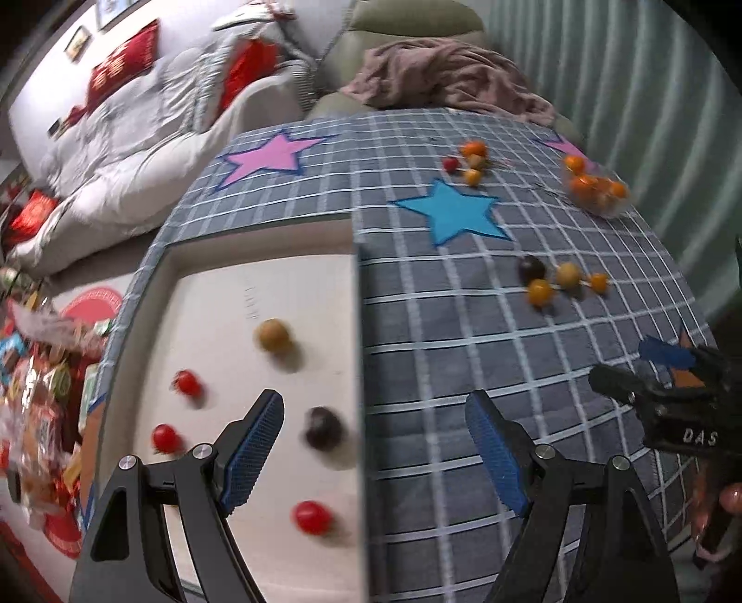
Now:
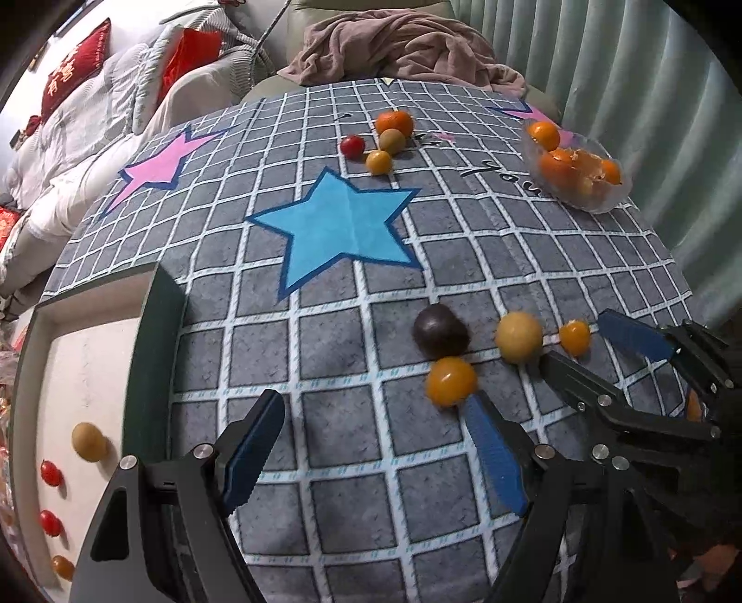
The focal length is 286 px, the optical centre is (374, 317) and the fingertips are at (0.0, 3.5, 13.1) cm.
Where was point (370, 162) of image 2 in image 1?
[468, 177]
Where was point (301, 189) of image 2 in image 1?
[426, 189]
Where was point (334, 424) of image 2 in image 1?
[483, 312]
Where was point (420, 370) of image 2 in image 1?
[521, 289]
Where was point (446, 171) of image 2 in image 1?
[512, 187]
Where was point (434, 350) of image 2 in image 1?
[528, 278]
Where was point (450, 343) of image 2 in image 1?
[537, 273]
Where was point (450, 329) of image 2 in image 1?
[536, 266]
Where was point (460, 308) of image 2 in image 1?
[539, 258]
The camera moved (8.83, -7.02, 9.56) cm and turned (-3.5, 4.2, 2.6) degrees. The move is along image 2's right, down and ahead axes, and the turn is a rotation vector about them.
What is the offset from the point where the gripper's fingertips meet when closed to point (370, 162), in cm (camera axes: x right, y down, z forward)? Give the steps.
Match in image 1: (468, 177)
Lens distortion: too large to triangulate
Estimated depth ≈ 21.1 cm
Right of the camera ≈ -0.3 cm
Down from the camera ≈ -12.7 cm
Offset = (right, down, depth) − fingertips = (-0.3, -12.7, 21.1) − (0.0, 3.5, 13.1) = (-0.3, -16.2, 8.0) cm
Between the fingers? no
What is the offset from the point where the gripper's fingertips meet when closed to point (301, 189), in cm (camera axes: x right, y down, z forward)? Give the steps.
Match in image 1: (426, 189)
Lens distortion: too large to triangulate
Estimated depth ≈ 21.3 cm
Right of the camera ≈ -6.0 cm
Down from the camera ≈ -10.5 cm
Offset = (right, down, depth) − fingertips = (-6.0, -10.5, 21.3) − (0.0, 3.5, 13.1) = (-6.0, -14.0, 8.2) cm
Between the fingers? no
